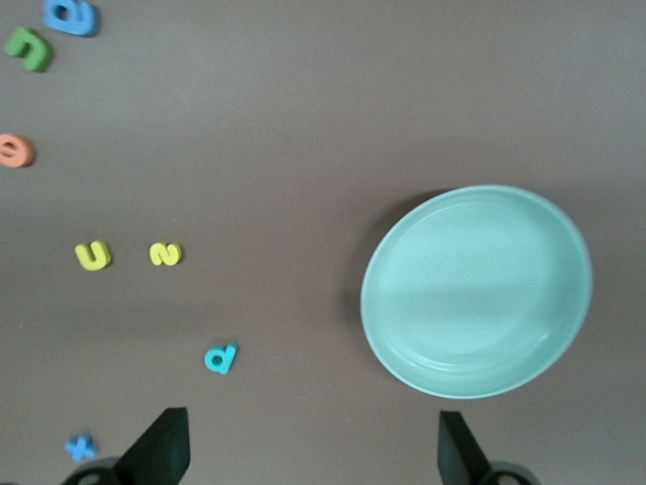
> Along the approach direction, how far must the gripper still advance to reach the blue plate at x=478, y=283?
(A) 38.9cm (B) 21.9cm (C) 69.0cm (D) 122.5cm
B
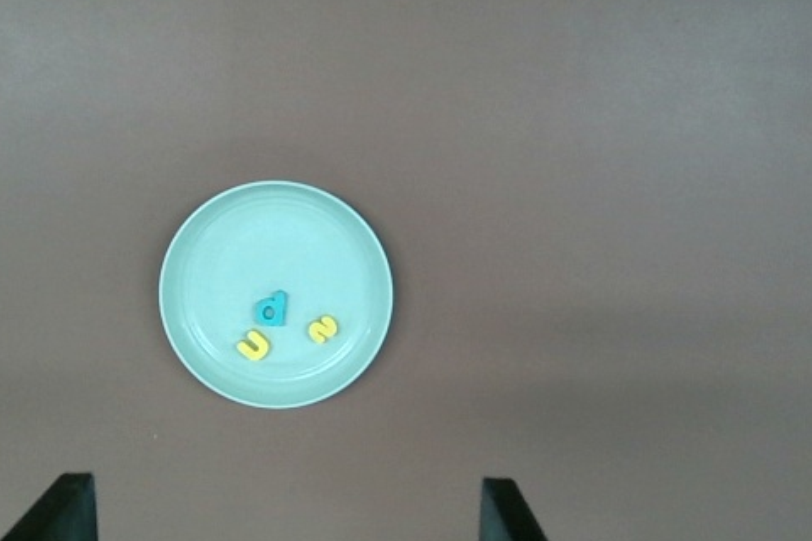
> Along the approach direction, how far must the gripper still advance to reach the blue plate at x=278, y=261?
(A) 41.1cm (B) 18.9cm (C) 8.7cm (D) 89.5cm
A
